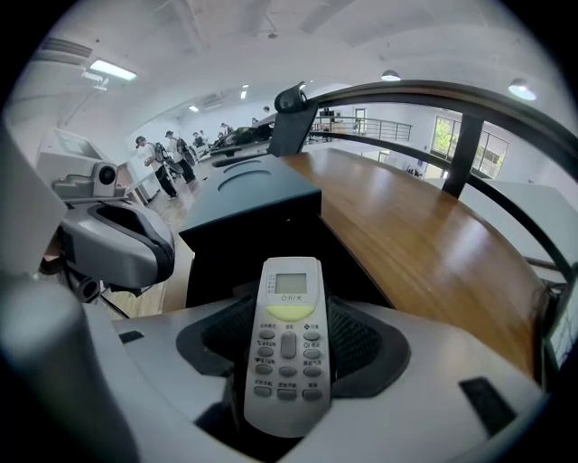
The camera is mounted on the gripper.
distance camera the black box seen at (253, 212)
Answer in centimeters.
Its depth is about 12.2 centimeters.
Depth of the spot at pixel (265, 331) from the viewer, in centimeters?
Around 7.5 centimeters.
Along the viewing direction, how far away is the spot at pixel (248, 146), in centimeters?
Estimated at 109.4 centimeters.
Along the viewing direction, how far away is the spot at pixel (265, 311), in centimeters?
It's roughly 8.3 centimeters from the lens.
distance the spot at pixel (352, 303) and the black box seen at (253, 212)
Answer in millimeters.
It comes to 106 millimeters.
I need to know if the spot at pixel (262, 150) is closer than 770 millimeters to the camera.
No
